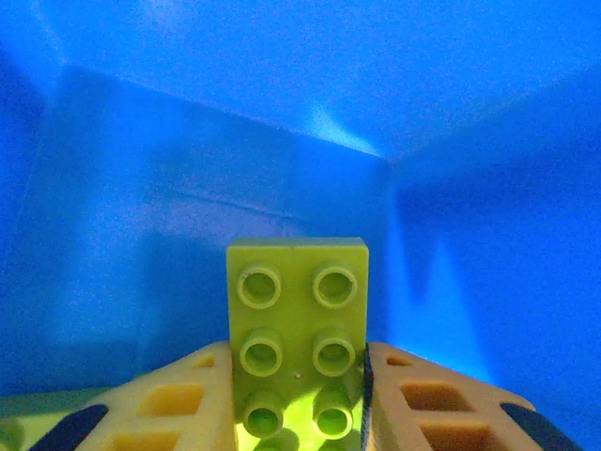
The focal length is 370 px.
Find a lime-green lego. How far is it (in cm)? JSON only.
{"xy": [297, 291], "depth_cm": 8.2}
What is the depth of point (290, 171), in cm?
13.9
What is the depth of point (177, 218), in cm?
12.4
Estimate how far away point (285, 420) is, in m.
0.087
